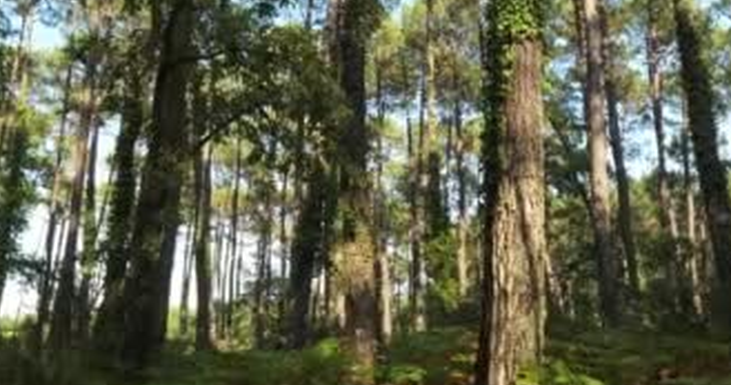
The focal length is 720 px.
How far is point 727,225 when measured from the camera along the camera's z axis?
10.5 meters

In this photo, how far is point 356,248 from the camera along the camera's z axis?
9.03 metres

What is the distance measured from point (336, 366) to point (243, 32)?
5.51 m

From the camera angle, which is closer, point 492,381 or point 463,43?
point 492,381

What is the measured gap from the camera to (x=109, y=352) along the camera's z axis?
933 centimetres

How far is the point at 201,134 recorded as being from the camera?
453 inches

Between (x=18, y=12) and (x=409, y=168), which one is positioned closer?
(x=18, y=12)

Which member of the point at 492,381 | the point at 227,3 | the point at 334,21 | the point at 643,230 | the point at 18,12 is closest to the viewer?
the point at 492,381

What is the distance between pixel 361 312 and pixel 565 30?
1928 centimetres

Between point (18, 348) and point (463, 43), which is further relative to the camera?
point (463, 43)

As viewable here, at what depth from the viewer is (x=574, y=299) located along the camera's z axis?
899 inches

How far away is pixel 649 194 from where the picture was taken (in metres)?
45.1

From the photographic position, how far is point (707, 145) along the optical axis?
35.2ft

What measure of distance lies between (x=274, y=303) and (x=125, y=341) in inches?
1399

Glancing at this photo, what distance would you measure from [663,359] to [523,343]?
6.65ft

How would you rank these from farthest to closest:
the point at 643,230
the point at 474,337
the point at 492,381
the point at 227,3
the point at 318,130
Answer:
the point at 643,230 > the point at 227,3 > the point at 318,130 > the point at 474,337 > the point at 492,381

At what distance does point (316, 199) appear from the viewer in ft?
43.1

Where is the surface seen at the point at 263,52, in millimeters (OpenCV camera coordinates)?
(-1434, -1956, 9897)

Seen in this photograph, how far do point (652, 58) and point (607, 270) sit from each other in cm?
1255

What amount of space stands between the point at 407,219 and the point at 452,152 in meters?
7.37

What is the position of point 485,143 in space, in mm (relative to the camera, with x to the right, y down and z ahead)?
(964, -399, 5834)

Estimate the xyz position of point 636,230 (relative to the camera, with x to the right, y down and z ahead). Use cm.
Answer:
(1538, 212, 4157)

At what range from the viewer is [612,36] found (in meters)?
26.3
